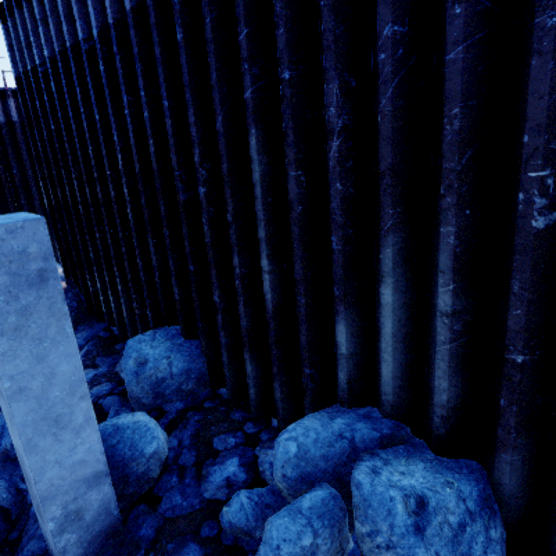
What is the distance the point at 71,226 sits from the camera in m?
8.95

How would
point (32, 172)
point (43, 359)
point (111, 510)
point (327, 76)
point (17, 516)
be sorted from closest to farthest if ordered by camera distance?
point (327, 76)
point (43, 359)
point (111, 510)
point (17, 516)
point (32, 172)

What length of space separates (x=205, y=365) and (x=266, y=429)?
1.35 metres

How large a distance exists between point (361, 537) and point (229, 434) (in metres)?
2.48

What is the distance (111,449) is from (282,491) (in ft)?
6.76

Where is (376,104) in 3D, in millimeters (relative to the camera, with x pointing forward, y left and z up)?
(3268, -728, 1263)

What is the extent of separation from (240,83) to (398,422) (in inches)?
139

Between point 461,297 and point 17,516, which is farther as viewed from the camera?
point 17,516

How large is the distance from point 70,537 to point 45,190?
24.3 ft

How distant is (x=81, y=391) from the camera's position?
4.01 meters

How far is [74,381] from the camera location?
395 centimetres

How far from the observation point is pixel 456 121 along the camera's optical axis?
9.23 ft

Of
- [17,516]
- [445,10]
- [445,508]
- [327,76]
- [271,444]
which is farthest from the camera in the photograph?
[17,516]

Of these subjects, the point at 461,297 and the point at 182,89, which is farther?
the point at 182,89

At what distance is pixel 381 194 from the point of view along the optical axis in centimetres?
336

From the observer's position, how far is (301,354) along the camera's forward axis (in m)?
4.58

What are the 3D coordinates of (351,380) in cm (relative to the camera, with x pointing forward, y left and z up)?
(418, -71, -98)

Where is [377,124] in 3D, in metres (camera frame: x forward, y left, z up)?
(3.27, -0.74, 1.12)

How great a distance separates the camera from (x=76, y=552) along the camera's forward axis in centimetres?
422

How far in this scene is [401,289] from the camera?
352cm

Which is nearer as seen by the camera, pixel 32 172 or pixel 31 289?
pixel 31 289

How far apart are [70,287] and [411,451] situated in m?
8.09

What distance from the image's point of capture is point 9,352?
3562 mm
